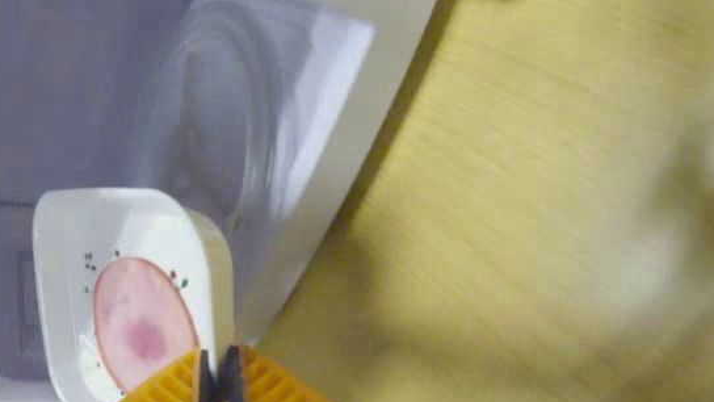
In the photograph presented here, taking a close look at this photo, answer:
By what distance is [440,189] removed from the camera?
20.5 centimetres

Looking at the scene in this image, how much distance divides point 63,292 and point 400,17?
9.75 inches

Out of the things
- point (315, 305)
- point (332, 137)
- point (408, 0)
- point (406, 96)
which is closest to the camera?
point (408, 0)

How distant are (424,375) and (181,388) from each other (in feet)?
0.441

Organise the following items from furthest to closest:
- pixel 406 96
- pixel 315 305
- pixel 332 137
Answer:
pixel 315 305 → pixel 406 96 → pixel 332 137

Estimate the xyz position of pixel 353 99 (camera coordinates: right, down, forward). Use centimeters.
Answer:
(0.0, -4.9, 17.7)

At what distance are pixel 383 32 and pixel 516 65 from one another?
6.5 centimetres

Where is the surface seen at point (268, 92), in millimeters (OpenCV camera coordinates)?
(-44, -64, 210)

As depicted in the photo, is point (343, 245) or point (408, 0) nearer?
point (408, 0)

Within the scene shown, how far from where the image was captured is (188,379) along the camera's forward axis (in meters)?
0.112

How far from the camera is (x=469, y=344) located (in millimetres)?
186

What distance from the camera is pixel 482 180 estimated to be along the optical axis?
189mm

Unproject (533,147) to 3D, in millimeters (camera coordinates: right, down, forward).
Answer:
(80, -24, 171)

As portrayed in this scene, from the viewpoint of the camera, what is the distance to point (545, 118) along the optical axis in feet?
0.547

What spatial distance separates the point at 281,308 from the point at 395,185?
128 mm

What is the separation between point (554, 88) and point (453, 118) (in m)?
0.056

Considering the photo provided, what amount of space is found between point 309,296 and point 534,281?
0.147m

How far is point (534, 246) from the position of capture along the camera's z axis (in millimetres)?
170

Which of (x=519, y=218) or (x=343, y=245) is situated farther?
(x=343, y=245)

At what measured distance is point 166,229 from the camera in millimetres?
161

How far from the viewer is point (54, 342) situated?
0.195m

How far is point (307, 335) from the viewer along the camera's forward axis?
261 mm

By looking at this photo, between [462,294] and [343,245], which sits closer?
[462,294]
